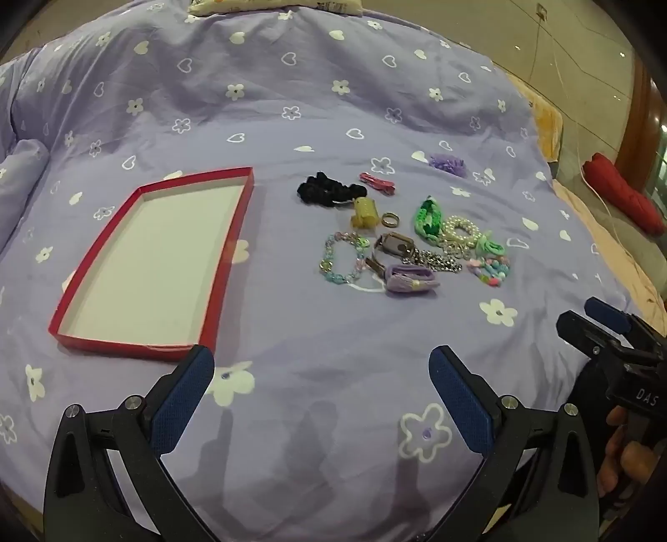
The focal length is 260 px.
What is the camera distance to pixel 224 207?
1.136 feet

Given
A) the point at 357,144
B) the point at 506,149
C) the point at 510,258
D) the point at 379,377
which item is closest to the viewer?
the point at 379,377

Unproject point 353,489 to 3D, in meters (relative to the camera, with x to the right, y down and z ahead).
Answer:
(0.017, 0.119, 0.105)

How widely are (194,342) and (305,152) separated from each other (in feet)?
1.291

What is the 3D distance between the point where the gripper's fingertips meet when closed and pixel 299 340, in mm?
57

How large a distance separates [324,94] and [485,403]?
64.6 centimetres

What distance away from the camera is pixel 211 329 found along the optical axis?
0.179m

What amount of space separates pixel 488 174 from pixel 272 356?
26.79 inches

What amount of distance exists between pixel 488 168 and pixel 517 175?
0.117 metres

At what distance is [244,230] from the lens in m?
0.299

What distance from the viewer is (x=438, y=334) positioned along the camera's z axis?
0.182 metres

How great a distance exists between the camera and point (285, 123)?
503 millimetres

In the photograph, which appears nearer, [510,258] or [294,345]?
[294,345]

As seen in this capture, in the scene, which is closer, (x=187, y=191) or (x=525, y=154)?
(x=187, y=191)

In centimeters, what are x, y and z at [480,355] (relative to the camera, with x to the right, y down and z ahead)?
(12.2, 6.2, 16.4)

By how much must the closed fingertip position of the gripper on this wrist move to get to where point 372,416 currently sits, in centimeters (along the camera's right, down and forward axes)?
(3.1, 5.0, 0.5)

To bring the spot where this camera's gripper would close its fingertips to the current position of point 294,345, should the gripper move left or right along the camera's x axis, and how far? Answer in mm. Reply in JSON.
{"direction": "left", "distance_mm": 19}

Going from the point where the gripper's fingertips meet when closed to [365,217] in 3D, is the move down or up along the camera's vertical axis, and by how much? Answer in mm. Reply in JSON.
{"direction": "up", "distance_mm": 99}

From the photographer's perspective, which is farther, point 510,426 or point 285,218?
point 285,218

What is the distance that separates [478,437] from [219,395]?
13.9 cm

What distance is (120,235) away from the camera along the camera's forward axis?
0.299 meters

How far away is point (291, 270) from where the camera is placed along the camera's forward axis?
249 millimetres

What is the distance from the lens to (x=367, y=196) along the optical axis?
35.7cm

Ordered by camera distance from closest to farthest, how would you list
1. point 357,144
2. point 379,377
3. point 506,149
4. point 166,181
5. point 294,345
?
1. point 379,377
2. point 294,345
3. point 166,181
4. point 357,144
5. point 506,149

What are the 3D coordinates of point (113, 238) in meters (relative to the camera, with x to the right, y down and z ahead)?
(-0.309, -0.053, 0.286)

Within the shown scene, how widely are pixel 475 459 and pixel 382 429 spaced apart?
72 millimetres

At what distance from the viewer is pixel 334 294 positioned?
0.226 meters
